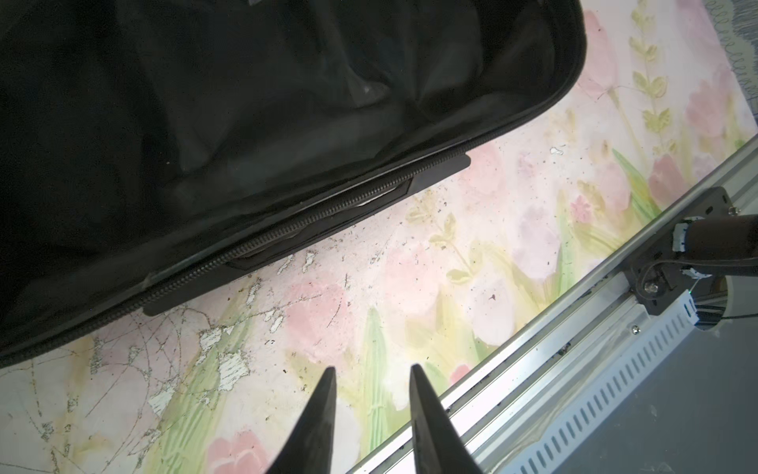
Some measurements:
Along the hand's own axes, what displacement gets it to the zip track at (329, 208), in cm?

left by 2.4cm / up by 3.5cm / forward by 6.7cm

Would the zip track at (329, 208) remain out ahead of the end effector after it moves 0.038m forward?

yes

